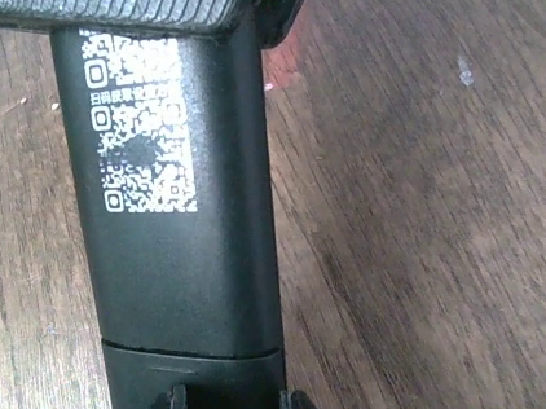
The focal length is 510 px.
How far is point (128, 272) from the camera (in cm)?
9.0
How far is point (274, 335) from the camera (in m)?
0.09
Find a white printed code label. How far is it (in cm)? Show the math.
Position in the image: (133, 77)
Edges: (128, 39), (151, 211)
Span in pixels = √((151 − 128)² + (211 − 39)²) = 174 px
Actual span ≈ 2.8 cm
Depth = focal length × actual span / span in pixels = 510 × 2.8 / 174 = 8.2 cm
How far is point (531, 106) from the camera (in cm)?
13.6
